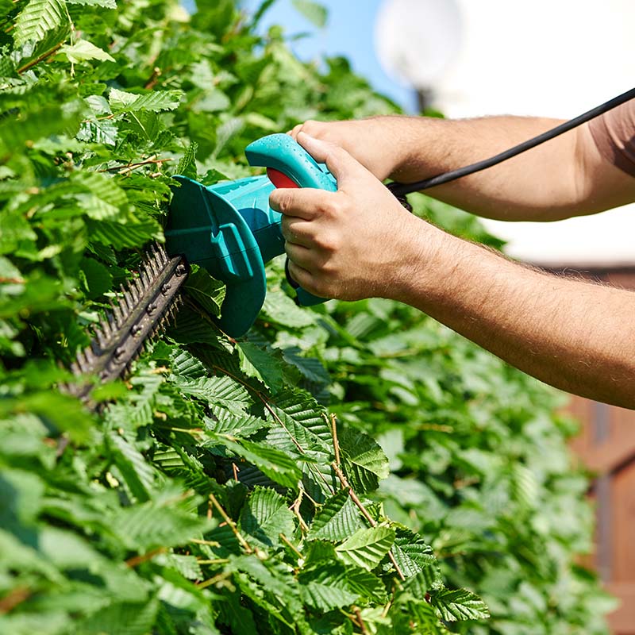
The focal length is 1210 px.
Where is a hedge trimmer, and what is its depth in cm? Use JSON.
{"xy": [211, 246], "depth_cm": 92.6}
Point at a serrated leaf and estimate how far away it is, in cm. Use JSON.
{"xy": [158, 524], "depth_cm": 72.8}
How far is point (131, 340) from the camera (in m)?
0.825
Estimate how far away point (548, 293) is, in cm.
100.2
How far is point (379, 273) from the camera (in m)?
0.959
